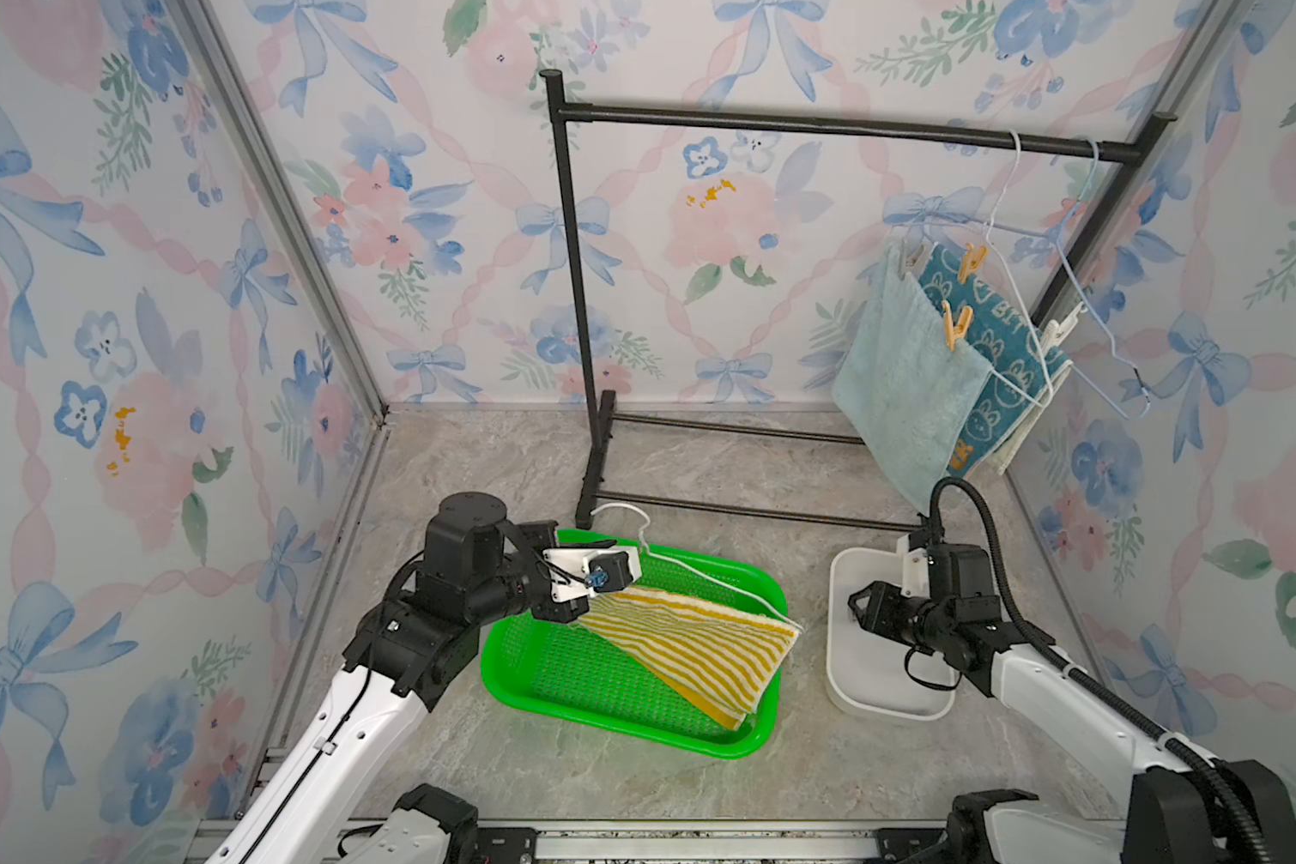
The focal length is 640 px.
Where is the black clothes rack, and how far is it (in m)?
(593, 426), 1.104 m
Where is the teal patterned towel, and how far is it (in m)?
(973, 301), 0.853 m
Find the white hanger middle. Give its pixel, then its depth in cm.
(1022, 299), 70.2 cm
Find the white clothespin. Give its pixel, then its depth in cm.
(1055, 330), 75.0 cm
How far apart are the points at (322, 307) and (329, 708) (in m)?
0.790
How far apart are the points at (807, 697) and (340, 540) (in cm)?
80.0
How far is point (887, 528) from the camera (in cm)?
106.4
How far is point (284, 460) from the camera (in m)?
0.980
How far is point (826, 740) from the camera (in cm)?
85.4
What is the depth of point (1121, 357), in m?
0.687
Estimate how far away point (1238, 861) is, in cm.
44.4
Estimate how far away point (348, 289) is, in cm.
107.0
